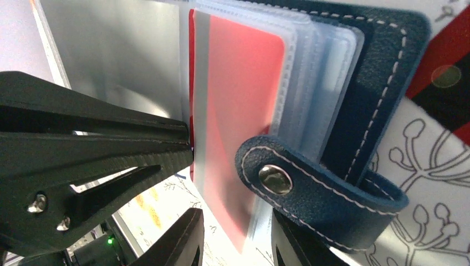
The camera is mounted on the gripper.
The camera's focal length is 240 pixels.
For alignment with the card holder seen at (341, 201), how much vertical motion in the tool frame does the gripper need? Tell me briefly.
Answer:
Approximately 32 millimeters up.
Please report the left/right offset of the card holder seen at (341, 201) from the gripper. Tell me briefly.
Answer:
Roughly 25 millimeters to the right for the card holder seen at (341, 201).
